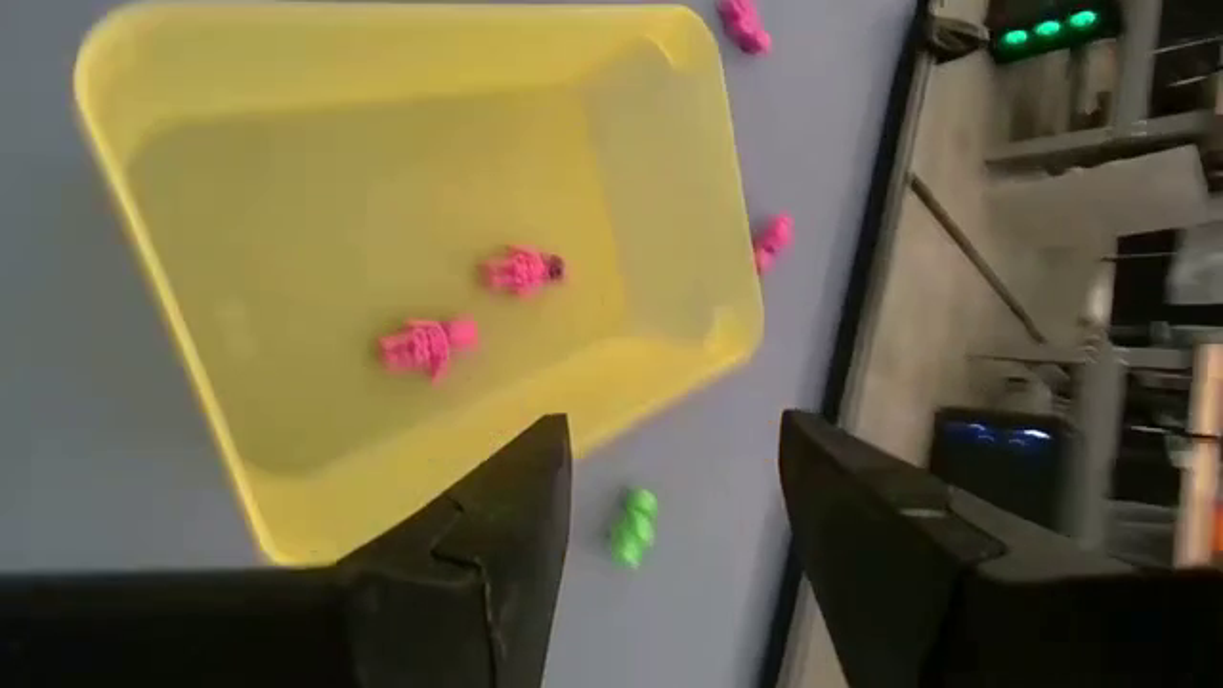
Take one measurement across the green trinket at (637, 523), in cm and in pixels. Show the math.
Actual span ≈ 3.5 cm
Edges: (621, 565), (650, 492)
Apparent span = √((650 − 621)² + (565 − 492)²) = 79 px
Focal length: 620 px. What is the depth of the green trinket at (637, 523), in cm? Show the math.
Distance = focal length × actual span ÷ apparent span = 620 × 3.5 ÷ 79 = 27.5 cm
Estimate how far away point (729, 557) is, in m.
0.35
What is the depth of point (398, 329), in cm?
21.4
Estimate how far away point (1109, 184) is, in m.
2.77
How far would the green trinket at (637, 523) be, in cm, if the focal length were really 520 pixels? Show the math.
Distance = focal length × actual span ÷ apparent span = 520 × 3.5 ÷ 79 = 23.0 cm
